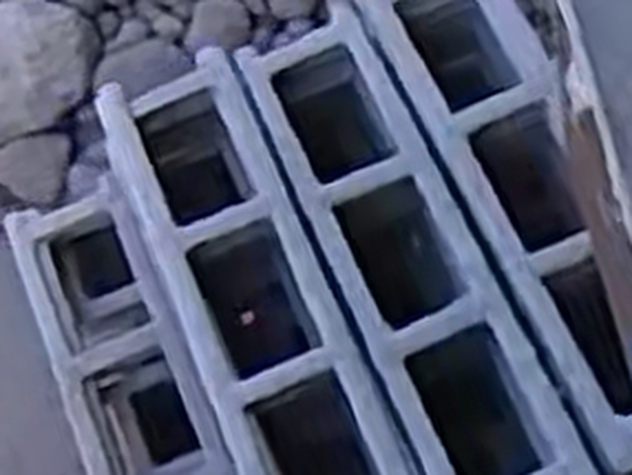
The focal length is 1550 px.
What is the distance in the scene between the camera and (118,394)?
1.078 meters

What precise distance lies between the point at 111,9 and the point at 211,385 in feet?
2.960

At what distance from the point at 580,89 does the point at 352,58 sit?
0.568 m

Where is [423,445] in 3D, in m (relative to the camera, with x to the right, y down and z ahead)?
(0.064, 0.123, 0.926)

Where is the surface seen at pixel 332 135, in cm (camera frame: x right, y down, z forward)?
(1.2, -7.1, 108.7)

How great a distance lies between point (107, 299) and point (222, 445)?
20.3cm

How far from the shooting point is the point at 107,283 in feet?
3.716

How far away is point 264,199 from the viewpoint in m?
1.007

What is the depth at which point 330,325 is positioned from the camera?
95.7 centimetres

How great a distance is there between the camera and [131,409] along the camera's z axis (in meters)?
1.080

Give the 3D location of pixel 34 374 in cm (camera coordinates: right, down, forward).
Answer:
(-29.4, 14.3, 164.0)

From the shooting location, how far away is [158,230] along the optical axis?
0.979m

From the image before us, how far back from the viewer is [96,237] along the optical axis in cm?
113.5

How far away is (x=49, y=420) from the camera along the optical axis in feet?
5.222

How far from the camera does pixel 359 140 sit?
1.070 meters
